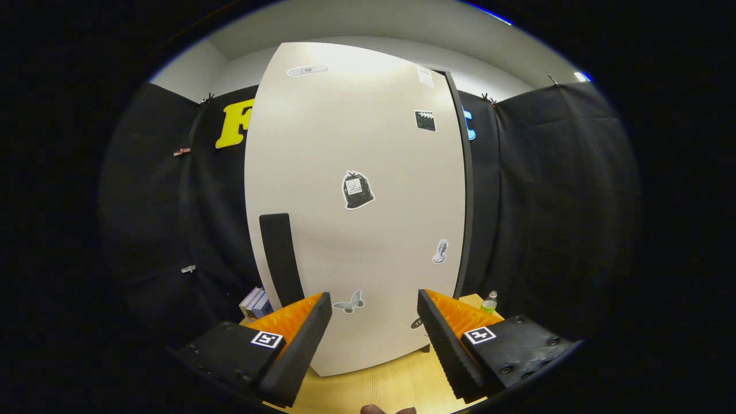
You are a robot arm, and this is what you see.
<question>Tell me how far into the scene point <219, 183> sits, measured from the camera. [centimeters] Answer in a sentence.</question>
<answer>That's 59.9 centimetres.</answer>
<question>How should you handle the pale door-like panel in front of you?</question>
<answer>Grip it by the long dark strip on its left side if that proves to be a handle, and move it slowly so it doesn't knock nearby items.</answer>
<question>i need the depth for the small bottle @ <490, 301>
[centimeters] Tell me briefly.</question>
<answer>About 48.0 centimetres.</answer>
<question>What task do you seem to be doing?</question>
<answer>You seem to be approaching a pale door-like panel, perhaps to open or close it, though a single photo can't confirm which.</answer>
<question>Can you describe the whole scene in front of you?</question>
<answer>A large pale panel with grey and black stickers, including a butterfly and a sack, stands between your two open gripper fingers. Black curtains hang behind it, with a yellow letter F on the left and part of a blue shape on the right. The floor or surface below looks like light wood, with some book-like items to the left and a small bottle to the right.</answer>
